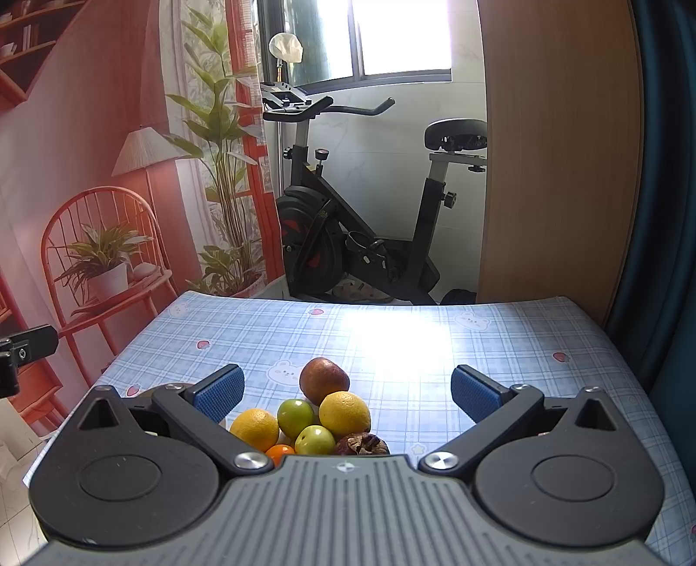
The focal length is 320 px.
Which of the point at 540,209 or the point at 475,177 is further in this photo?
the point at 475,177

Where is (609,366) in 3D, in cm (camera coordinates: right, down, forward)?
(44.3, 13.3, 39.5)

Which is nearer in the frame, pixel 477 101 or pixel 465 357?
pixel 465 357

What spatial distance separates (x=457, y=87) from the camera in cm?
105.2

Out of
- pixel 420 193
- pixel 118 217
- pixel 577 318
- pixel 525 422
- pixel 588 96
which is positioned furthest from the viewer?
pixel 420 193

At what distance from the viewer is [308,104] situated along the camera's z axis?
121.3cm

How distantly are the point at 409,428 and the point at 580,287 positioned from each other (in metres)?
0.495

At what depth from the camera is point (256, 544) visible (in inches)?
1.42

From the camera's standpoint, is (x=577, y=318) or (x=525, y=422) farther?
(x=577, y=318)

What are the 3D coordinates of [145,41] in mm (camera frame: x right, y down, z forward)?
(-630, -783, 674)

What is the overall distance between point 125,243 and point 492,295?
3.453 feet

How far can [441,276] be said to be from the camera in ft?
4.820

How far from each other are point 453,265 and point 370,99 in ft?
2.744

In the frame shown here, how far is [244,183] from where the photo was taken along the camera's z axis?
117.7cm

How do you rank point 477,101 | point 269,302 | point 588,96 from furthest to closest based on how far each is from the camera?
point 477,101
point 269,302
point 588,96

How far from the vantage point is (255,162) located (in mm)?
1190

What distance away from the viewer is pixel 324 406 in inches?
14.60

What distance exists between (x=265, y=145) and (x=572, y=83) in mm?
1104

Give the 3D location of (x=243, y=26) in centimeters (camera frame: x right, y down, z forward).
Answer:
(-38.6, -101.3, 92.7)

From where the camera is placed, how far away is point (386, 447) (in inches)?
12.11

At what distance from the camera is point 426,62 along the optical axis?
3.974ft

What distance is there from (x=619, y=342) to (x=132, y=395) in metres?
0.956

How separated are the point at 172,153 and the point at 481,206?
1177 millimetres
